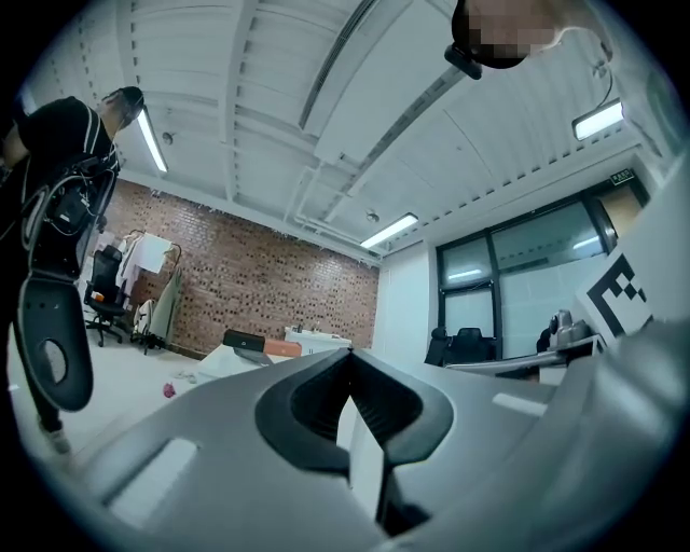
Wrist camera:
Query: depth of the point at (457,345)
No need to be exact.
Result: ~1.4 m
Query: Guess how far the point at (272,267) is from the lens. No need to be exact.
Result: ~2.6 m
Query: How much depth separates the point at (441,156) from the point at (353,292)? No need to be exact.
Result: ~1.8 m
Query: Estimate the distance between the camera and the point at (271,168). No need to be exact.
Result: ~2.0 m
